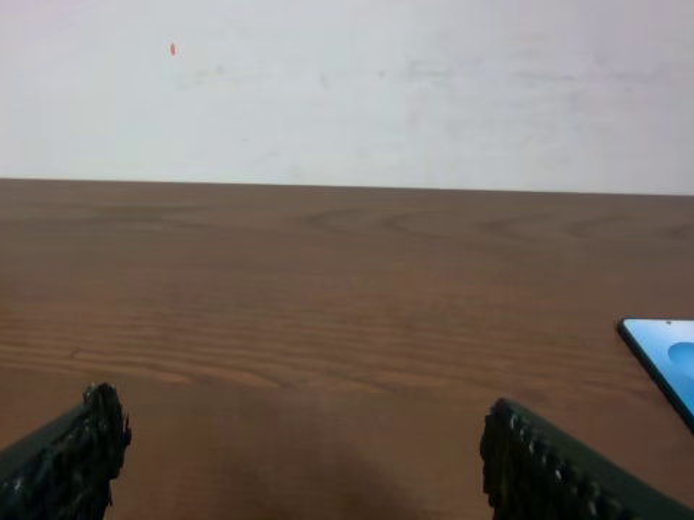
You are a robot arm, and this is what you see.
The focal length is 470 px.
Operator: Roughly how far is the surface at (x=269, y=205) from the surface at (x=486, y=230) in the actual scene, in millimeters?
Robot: approximately 250 mm
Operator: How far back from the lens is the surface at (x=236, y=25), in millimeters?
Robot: approximately 517 mm
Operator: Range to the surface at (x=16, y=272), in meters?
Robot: approximately 0.423 m
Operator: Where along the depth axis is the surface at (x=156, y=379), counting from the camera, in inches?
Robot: approximately 12.6 in
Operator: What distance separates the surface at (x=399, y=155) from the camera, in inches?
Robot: approximately 23.5 in
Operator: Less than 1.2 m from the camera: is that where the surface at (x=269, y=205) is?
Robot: yep
